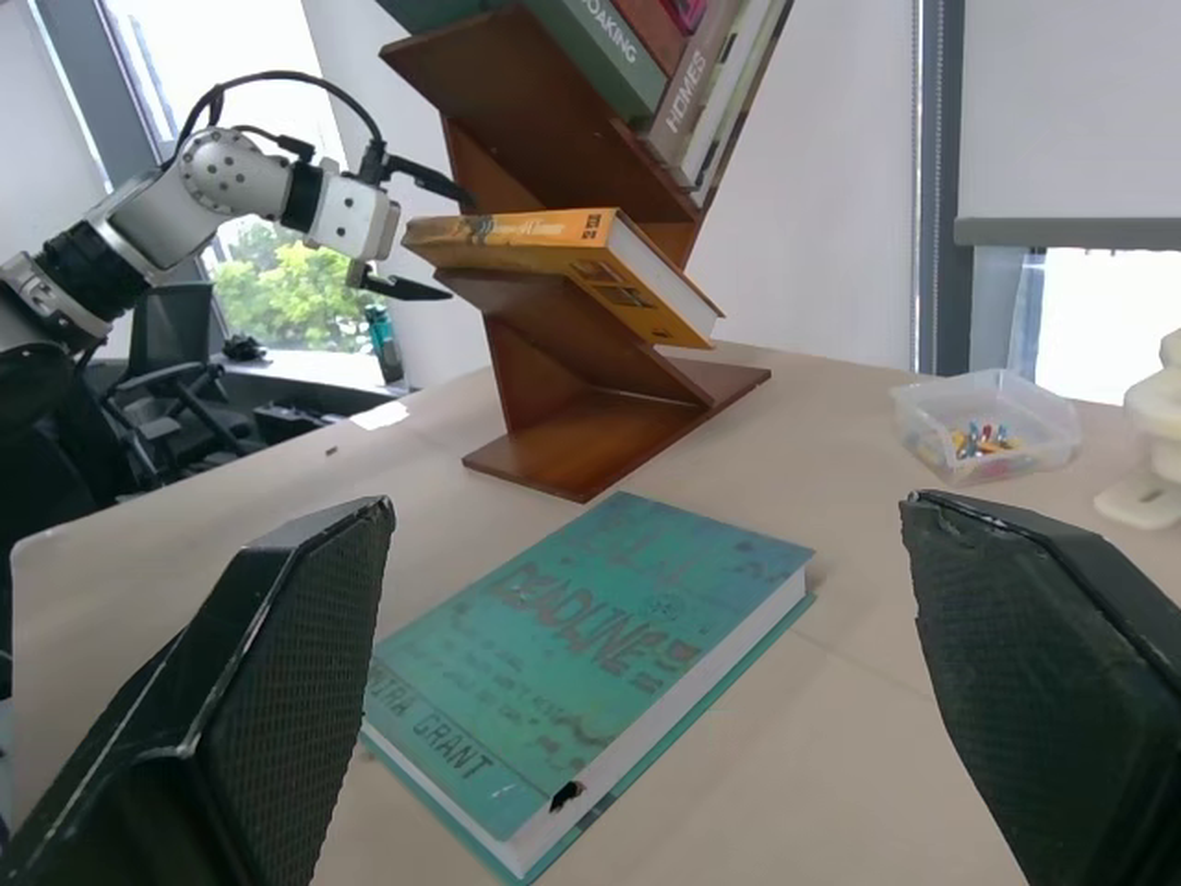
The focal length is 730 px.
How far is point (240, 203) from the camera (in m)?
0.481
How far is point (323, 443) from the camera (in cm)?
81.5
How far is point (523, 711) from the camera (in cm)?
34.6
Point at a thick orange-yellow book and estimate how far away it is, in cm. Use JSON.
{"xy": [552, 250], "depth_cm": 47.5}
